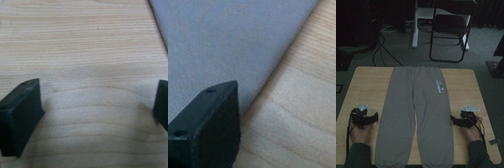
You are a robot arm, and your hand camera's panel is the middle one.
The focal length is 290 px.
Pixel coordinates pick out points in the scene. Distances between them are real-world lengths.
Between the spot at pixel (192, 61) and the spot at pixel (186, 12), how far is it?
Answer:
approx. 2.9 centimetres
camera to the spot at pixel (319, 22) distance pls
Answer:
approx. 13.0 centimetres
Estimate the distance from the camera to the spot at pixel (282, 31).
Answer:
approx. 13.1 centimetres
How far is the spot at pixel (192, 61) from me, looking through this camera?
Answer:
approx. 13.0 centimetres
